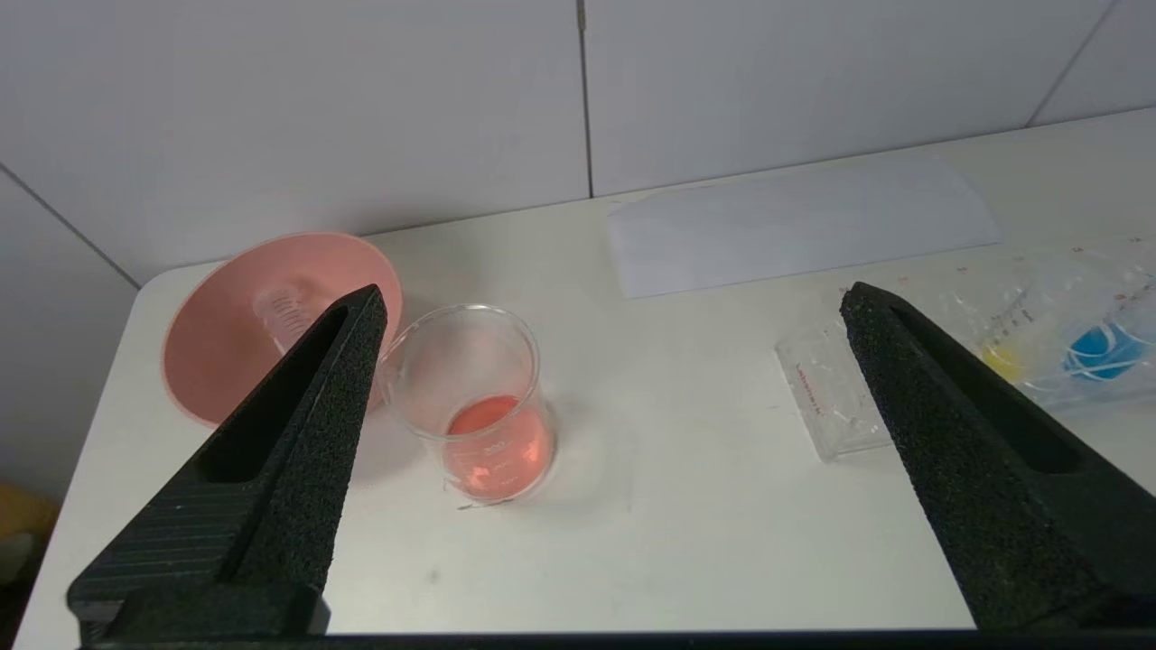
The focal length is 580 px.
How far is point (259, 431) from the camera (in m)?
0.082
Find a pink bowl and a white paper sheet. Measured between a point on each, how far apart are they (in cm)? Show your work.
Pink bowl: pixel (219, 353), depth ≈ 39.1 cm
White paper sheet: pixel (880, 208), depth ≈ 47.2 cm
Difference in the image plane ≈ 50.3 cm
Depth difference = 47.2 − 39.1 = 8.1 cm
Total distance = √(difference in the image plane² + depth difference²) = √(50.3² + 8.1²) = 50.9 cm
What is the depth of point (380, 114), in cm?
40.9
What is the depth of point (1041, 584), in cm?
6.8
